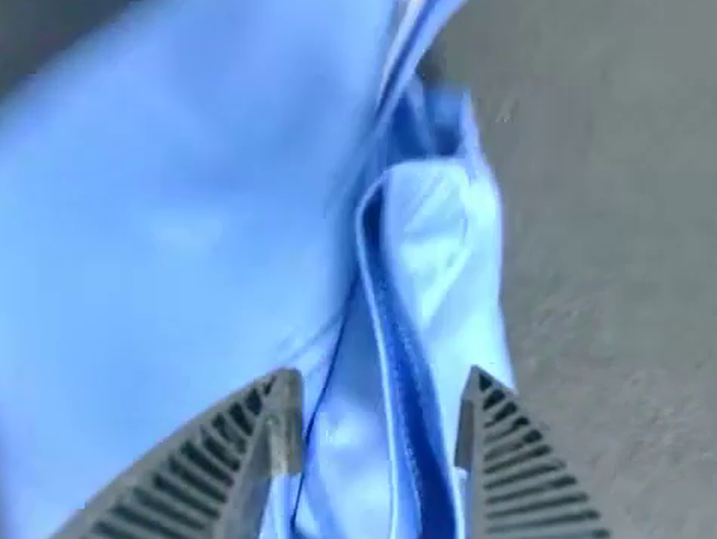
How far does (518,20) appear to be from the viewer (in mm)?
235

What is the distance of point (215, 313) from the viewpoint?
0.668ft

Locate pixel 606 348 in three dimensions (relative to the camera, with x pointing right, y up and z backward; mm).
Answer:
(83, -27, -237)

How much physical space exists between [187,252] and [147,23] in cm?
7.8

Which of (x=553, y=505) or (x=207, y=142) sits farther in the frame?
(x=207, y=142)

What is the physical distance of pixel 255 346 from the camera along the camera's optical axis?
20.4cm

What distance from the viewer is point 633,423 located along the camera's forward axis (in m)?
0.24

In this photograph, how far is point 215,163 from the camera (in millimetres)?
207

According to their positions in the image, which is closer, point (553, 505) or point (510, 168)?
point (553, 505)

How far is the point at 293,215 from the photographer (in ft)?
0.68

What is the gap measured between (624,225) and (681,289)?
0.03 metres

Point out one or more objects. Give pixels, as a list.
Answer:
- blue shirt (409, 384)

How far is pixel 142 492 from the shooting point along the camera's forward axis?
95 millimetres

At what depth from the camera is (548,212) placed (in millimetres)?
236

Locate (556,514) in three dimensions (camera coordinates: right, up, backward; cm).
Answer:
(2.6, -3.3, -9.3)

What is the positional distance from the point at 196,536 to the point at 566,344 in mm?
172

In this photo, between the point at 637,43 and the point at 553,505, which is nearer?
the point at 553,505

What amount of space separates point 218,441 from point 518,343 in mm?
148
